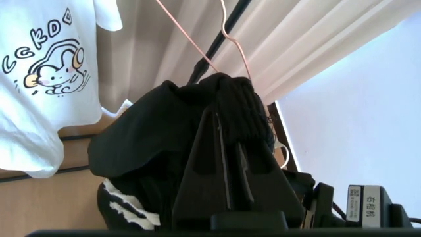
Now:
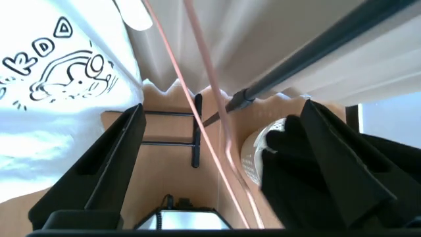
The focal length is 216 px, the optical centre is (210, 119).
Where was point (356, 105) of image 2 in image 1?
[273, 103]
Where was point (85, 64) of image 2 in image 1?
[74, 53]
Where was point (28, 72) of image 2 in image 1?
[40, 47]
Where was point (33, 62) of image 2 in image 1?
[44, 39]
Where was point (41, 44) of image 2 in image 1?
[53, 25]
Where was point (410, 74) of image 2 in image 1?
[297, 66]
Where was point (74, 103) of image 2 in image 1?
[49, 99]
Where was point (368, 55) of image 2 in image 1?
[270, 53]
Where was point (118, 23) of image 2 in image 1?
[95, 26]
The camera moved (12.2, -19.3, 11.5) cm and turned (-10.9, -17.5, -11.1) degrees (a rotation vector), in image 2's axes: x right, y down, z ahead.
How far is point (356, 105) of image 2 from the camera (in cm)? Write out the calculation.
In image 1: (273, 103)
Lens distortion: small
Without the rotation = (273, 103) rotated by (10.9, 17.5, 11.1) degrees = (364, 77)
Shift in y = 77 − 105 = -28 px
Pixels from centre = 77 − 119 = -42 px
Depth = (focal length × move down − pixels from centre × move ahead) / shift = (216 × (-19.3) − (-42) × 11.5) / (-28) = (-4168.8 − (-483)) / (-28) = -3685.8 / (-28) = 131.6 cm
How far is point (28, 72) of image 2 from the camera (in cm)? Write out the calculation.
In image 1: (40, 47)
Lens distortion: small
Without the rotation = (40, 47) rotated by (10.9, 17.5, 11.1) degrees = (137, -10)
Shift in x = 137 − 28 = 109 px
Pixels from centre = 137 − 210 = -73 px
Depth = (focal length × move right − pixels from centre × move ahead) / shift = (216 × 12.2 − (-73) × 11.5) / 109 = (2635.2 − (-839.5)) / 109 = 3474.7 / 109 = 31.9 cm
